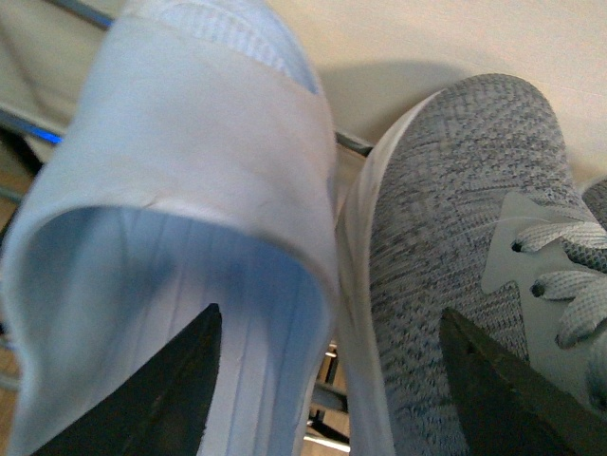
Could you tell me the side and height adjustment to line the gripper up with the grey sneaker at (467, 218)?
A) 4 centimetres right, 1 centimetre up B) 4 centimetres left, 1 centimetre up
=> A)
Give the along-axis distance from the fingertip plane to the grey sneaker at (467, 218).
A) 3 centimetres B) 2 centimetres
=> A)
